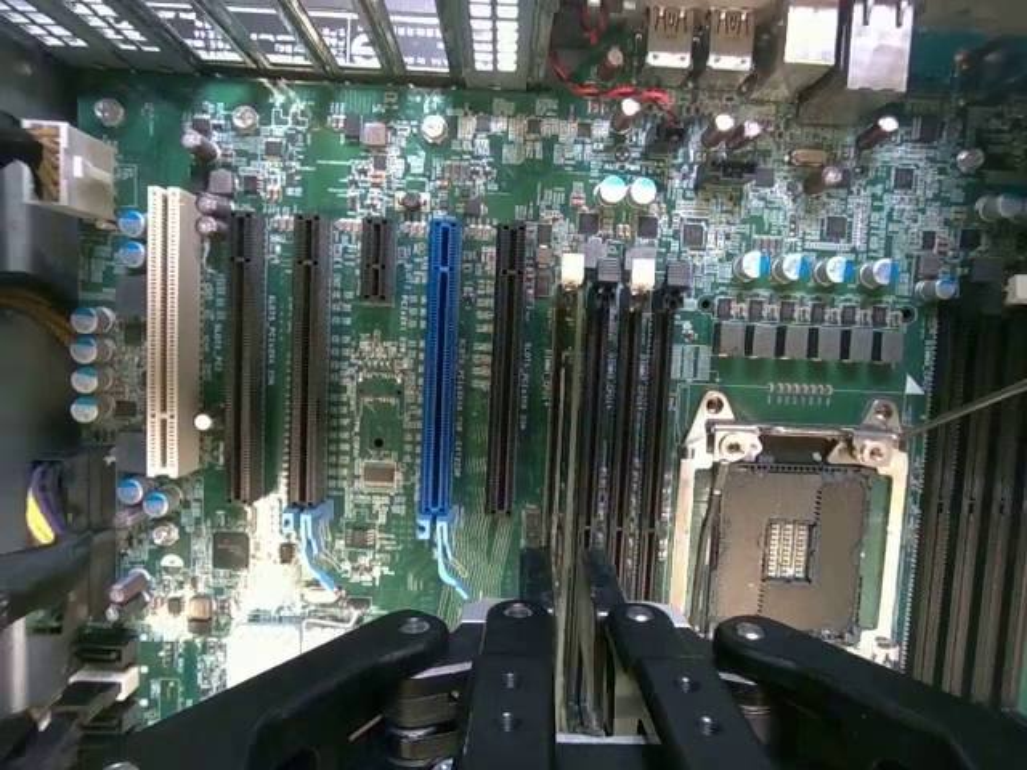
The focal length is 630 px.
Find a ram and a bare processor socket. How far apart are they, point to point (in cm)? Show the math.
Ram: pixel (565, 482), depth ≈ 20.2 cm
Bare processor socket: pixel (796, 539), depth ≈ 20.6 cm
Gap in the image plane ≈ 7.9 cm
Depth gap = 20.6 − 20.2 = 0.4 cm
Total distance = √(gap in the image plane² + depth gap²) = √(7.9² + 0.4²) = 7.9 cm
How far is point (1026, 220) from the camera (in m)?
0.199
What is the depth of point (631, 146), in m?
0.196
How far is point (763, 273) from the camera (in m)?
0.195
